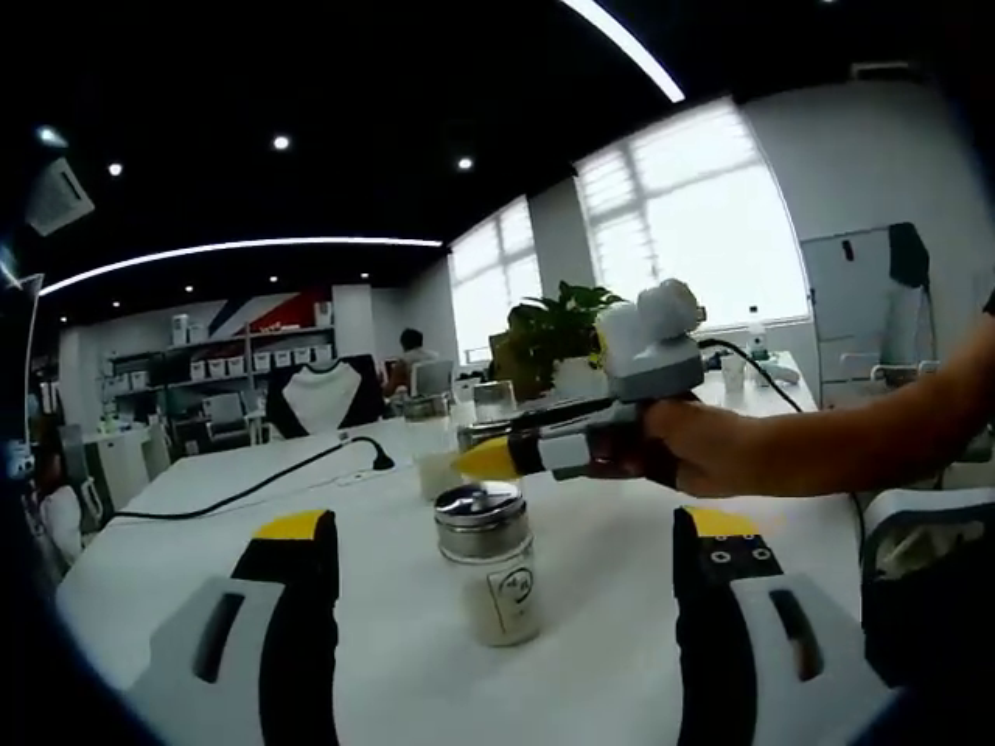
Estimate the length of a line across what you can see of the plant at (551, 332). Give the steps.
Physical size: about 36.0 cm
Edge pixels: (516, 356), (610, 293)
Size in the image = sqrt((610 - 516)^2 + (356 - 293)^2) = 113 px
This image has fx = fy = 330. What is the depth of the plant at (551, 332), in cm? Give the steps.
Distance = focal length * physical size / size in the image = 330 * 36.0 / 113 = 105.1 cm
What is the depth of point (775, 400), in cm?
49.1
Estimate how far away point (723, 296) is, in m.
1.890
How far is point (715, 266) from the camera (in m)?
1.892
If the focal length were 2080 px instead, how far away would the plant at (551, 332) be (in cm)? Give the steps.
Distance = focal length * physical size / size in the image = 2080 * 36.0 / 113 = 662.7 cm
